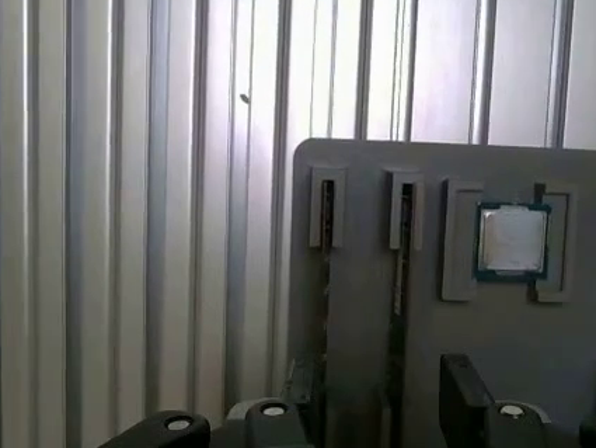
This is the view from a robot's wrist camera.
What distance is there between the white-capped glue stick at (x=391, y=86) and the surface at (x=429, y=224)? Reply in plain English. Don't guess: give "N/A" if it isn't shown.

N/A

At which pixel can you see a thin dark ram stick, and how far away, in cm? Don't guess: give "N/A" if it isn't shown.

(x=403, y=298), 27.1 cm

